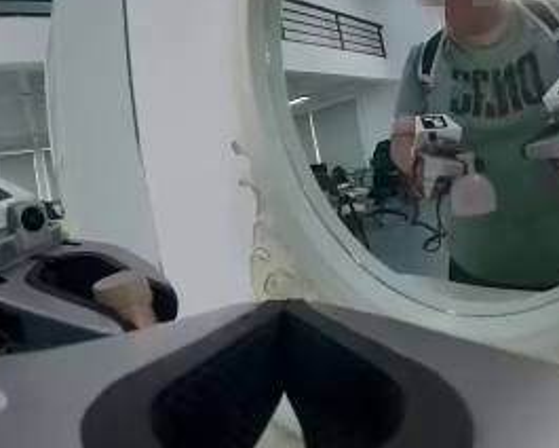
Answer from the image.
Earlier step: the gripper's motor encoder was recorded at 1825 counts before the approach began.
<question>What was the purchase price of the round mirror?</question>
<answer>The price of the mirror cannot be determined from the photograph.</answer>
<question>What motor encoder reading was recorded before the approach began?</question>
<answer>1825 counts</answer>
<question>Can you tell if the point at (119, 296) is more than 12 in away from the camera? True or false?</question>
<answer>false</answer>
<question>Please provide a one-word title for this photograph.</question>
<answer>Reflection</answer>
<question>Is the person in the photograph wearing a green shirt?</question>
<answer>Yes, the person is wearing a green shirt.</answer>
